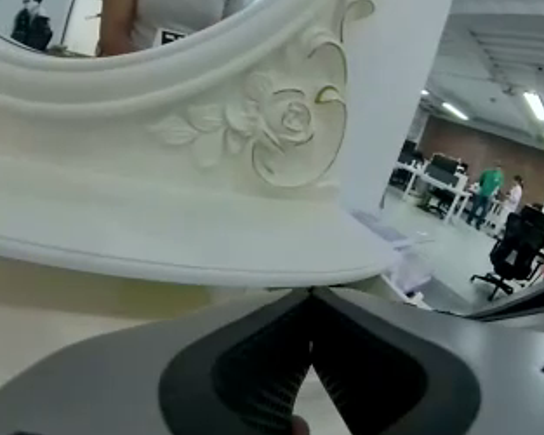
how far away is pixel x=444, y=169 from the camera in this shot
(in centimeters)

Looks like 363.0 centimeters.

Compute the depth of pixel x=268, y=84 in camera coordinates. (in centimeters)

I'd say 24.1 centimeters.

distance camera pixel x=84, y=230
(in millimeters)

Somewhere near 165 millimeters.

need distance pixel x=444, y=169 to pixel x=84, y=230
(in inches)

They're about 179.5 inches apart.

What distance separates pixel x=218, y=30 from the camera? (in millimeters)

The depth is 192 millimeters.

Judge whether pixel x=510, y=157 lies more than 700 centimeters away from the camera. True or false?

false

